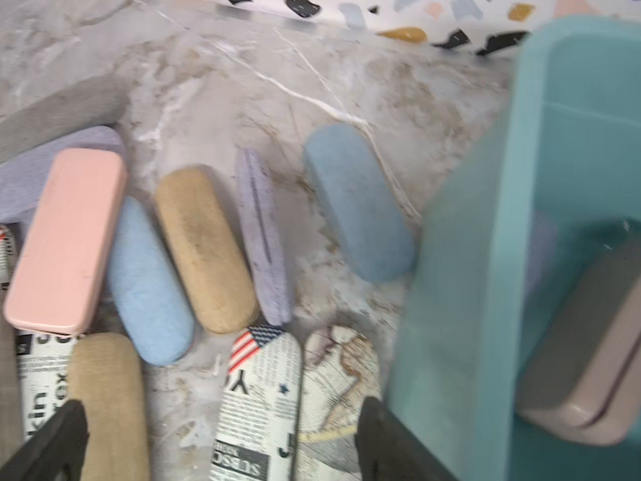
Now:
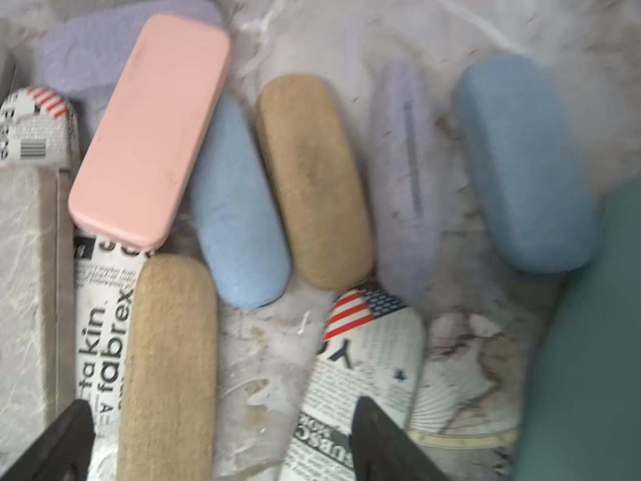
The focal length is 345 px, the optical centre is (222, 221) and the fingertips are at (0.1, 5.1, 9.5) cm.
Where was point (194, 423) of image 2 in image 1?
[128, 472]
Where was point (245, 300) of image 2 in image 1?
[162, 357]
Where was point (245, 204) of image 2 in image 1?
[151, 279]
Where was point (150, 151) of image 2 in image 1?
[66, 256]
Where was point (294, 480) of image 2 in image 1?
out of view
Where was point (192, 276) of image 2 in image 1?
[113, 348]
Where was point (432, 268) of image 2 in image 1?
[286, 299]
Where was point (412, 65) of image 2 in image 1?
[264, 145]
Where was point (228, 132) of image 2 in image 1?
[132, 225]
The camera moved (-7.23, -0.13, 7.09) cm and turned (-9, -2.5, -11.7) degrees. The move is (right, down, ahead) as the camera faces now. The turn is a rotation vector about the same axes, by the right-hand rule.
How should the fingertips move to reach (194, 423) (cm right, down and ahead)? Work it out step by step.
Match in image 1: (128, 472)
Lens distortion: small
Corrected for the turn = (128, 472) rotated by (9, 2.5, 11.7) degrees = (113, 375)
Disparity in x = 113 - 194 = -81 px
Pixels from centre = 113 - 222 = -109 px
Depth = (focal length * move right - pixels from centre * move ahead) / disparity = (345 * (-7.23) - (-109) * 7.09) / (-81) = (-2494.35 - (-772.81)) / (-81) = -1721.54 / (-81) = 21.3 cm
Right of the camera ≈ -1.7 cm
Down from the camera ≈ 11.7 cm
Offset = (right, down, depth) - fingertips = (-1.7, 11.7, 21.3) - (0.1, 5.1, 9.5) = (-1.8, 6.6, 11.8) cm
Would closing now pinch that exact spot? no
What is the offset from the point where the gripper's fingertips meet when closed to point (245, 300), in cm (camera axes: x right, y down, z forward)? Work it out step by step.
Match in image 1: (162, 357)
Lens distortion: small
Corrected for the turn = (162, 357) rotated by (9, 2.5, 11.7) degrees = (160, 285)
Disparity in x = 160 - 245 = -85 px
Pixels from centre = 160 - 222 = -62 px
Depth = (focal length * move right - pixels from centre * move ahead) / disparity = (345 * (-7.23) - (-62) * 7.09) / (-85) = (-2494.35 - (-439.58)) / (-85) = -2054.77 / (-85) = 24.2 cm
Right of the camera ≈ 1.6 cm
Down from the camera ≈ 5.1 cm
Offset = (right, down, depth) - fingertips = (1.6, 5.1, 24.2) - (0.1, 5.1, 9.5) = (1.5, 0.0, 14.7) cm
Would closing now pinch that exact spot? no
